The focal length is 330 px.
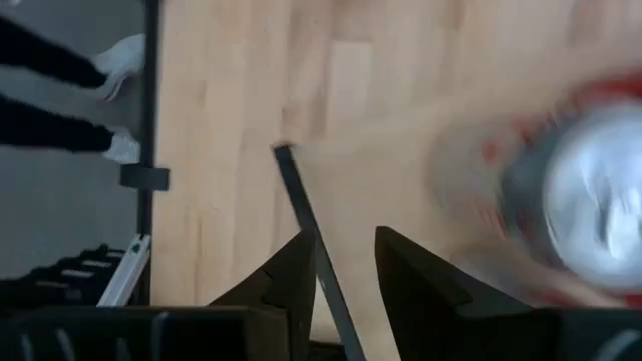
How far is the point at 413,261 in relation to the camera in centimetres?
7.8

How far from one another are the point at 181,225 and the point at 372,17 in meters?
0.327

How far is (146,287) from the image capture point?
408 mm

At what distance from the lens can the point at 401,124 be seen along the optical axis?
0.722ft

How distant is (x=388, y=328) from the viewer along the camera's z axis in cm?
23.8

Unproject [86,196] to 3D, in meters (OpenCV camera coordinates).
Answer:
(-0.887, 0.050, 1.235)

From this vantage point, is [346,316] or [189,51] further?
[189,51]

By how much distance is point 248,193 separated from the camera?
38.5 centimetres

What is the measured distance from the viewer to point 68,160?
1233 mm

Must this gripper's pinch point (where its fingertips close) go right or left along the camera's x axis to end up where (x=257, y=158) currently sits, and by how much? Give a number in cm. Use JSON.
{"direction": "left", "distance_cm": 8.1}

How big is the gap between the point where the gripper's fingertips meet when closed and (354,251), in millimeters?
128

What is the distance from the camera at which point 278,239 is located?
38.8cm

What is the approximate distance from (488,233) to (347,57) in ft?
0.773

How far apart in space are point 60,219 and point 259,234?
1288 mm

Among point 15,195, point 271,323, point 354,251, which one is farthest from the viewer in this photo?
point 15,195

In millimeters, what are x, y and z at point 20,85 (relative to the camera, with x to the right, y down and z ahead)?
(-1026, -336, 1110)

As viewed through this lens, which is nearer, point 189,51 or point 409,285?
point 409,285

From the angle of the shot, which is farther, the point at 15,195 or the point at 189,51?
the point at 15,195

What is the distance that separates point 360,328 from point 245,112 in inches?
10.19

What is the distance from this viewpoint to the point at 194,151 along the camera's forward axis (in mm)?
384

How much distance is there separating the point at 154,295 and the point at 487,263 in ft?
1.254

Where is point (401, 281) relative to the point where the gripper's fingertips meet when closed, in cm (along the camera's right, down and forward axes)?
(1.0, 0.6, -2.8)

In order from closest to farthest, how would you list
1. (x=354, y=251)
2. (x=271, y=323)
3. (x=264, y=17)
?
1. (x=271, y=323)
2. (x=354, y=251)
3. (x=264, y=17)

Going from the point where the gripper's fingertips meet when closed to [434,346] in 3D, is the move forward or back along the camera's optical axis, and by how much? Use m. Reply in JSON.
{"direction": "back", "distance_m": 0.045}

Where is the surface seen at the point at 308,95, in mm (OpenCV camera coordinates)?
(-11, -98, 367)

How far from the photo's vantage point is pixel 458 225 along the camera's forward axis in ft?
0.740

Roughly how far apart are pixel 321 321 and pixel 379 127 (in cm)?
27.1
